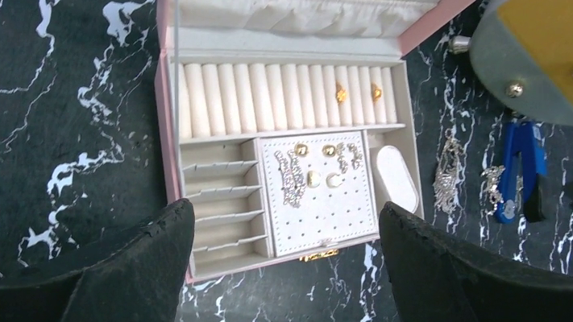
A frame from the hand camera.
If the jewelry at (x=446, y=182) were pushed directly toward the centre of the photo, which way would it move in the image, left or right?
left

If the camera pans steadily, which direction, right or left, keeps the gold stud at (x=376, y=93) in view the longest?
right

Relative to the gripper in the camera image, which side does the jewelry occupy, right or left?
right

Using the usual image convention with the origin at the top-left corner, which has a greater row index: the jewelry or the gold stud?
the jewelry

